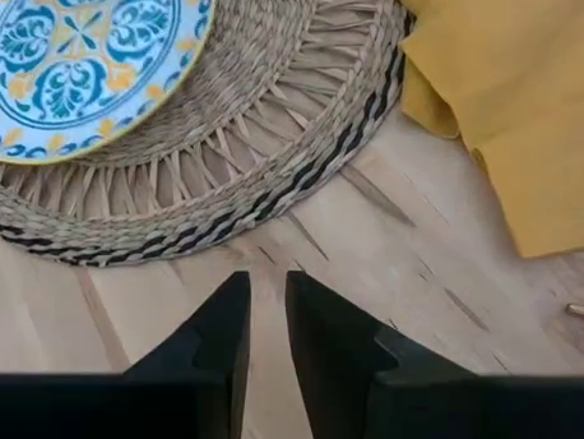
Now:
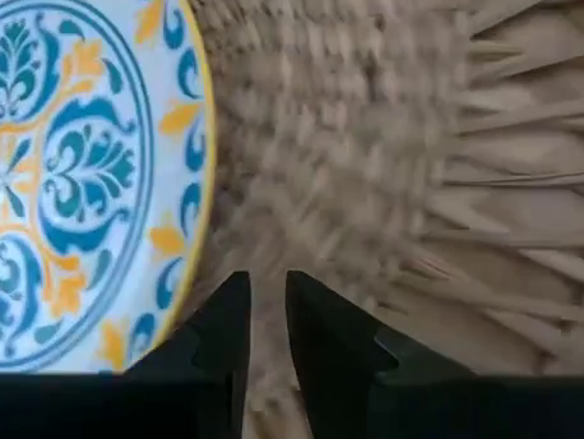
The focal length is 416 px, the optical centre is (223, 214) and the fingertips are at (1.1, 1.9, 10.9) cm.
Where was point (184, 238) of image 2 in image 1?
[194, 47]
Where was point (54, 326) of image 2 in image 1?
[110, 93]
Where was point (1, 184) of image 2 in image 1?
[79, 34]
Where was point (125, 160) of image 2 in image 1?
[163, 16]
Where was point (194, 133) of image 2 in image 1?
[203, 1]
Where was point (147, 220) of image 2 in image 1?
[173, 43]
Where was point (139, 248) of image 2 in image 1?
[168, 52]
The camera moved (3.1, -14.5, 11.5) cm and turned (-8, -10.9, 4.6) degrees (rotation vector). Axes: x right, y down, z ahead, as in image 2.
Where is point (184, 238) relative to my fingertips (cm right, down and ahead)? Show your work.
In image 1: (194, 47)
Lens distortion: small
Corrected for the turn = (194, 47) rotated by (8, 10.9, -4.6) degrees = (257, -26)
Shift in y = -26 - 238 = -264 px
Pixels from centre = -26 - 214 = -240 px
Depth = (focal length × move down - pixels from centre × move ahead) / shift = (416 × (-14.5) - (-240) × 11.5) / (-264) = (-6032 - (-2760)) / (-264) = -3272 / (-264) = 12.4 cm
Right of the camera = (x - centre x) × depth / focal length = (184 - 223) × 12.4 / 416 = -1.2 cm
Down from the camera = (y - centre y) × depth / focal length = (238 - 214) × 12.4 / 416 = 0.7 cm
From the fingertips = (right, down, depth) - fingertips = (-1.2, 0.7, 12.4) - (1.1, 1.9, 10.9) = (-2.3, -1.2, 1.5) cm
If I closed now, would that point be between the fingertips? no
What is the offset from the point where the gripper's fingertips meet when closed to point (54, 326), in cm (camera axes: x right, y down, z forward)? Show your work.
In image 1: (110, 93)
Lens distortion: small
Corrected for the turn = (110, 93) rotated by (8, 10.9, -4.6) degrees = (177, 39)
Shift in y = 39 - 326 = -287 px
Pixels from centre = 39 - 214 = -175 px
Depth = (focal length × move down - pixels from centre × move ahead) / shift = (416 × (-14.5) - (-175) × 11.5) / (-287) = (-6032 - (-2012.5)) / (-287) = -4019.5 / (-287) = 14.0 cm
Right of the camera = (x - centre x) × depth / focal length = (54 - 223) × 14.0 / 416 = -5.7 cm
Down from the camera = (y - centre y) × depth / focal length = (326 - 214) × 14.0 / 416 = 3.8 cm
From the fingertips = (right, down, depth) - fingertips = (-5.7, 3.8, 14.0) - (1.1, 1.9, 10.9) = (-6.8, 1.9, 3.1) cm
If I closed now, would that point be between the fingertips? no
